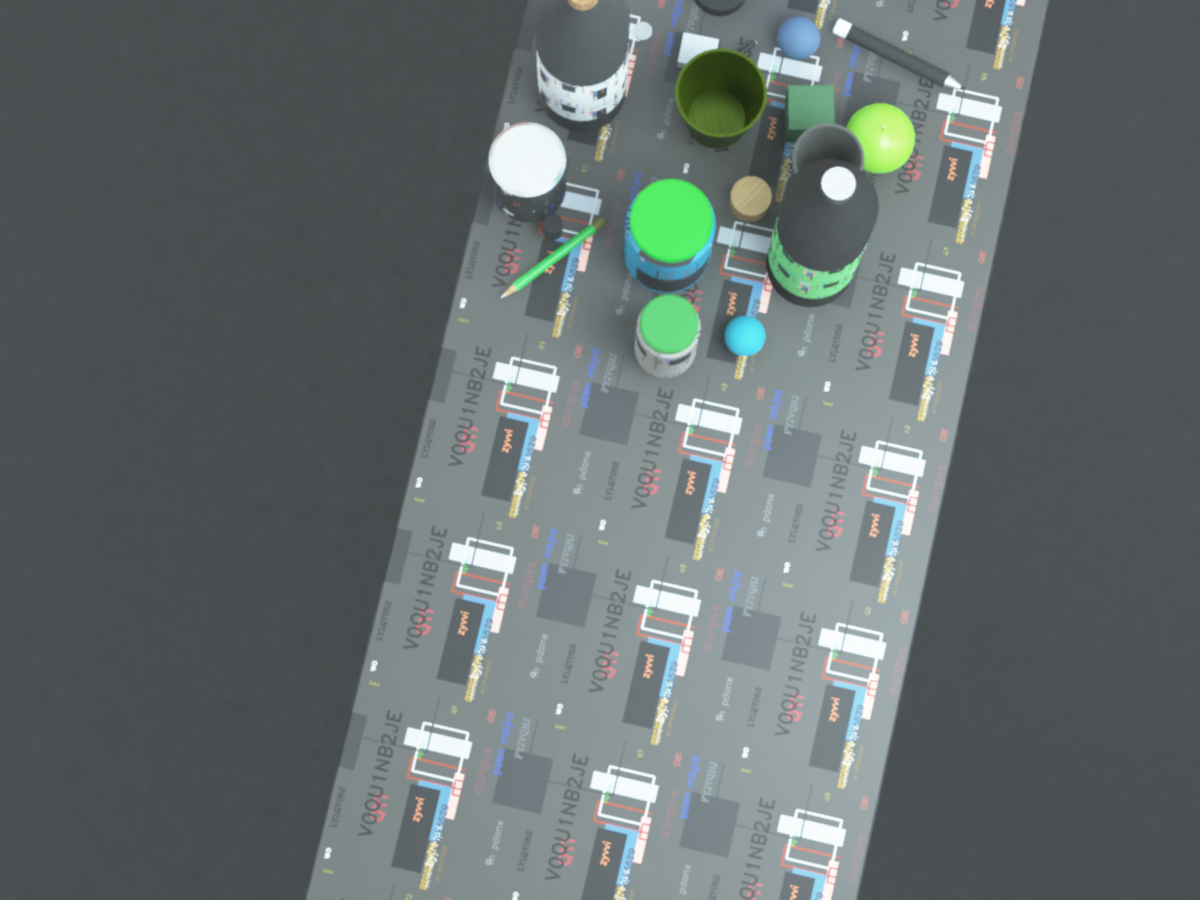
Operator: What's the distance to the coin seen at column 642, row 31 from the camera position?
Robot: 2.86m from the camera.
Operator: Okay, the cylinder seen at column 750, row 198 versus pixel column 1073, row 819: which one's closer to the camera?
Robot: The cylinder seen at column 750, row 198, I think.
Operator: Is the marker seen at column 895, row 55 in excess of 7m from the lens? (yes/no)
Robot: no
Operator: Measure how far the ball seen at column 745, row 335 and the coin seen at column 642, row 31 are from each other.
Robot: Close to 0.34m.
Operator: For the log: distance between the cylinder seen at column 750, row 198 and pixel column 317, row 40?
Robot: Around 1.11m, point to point.
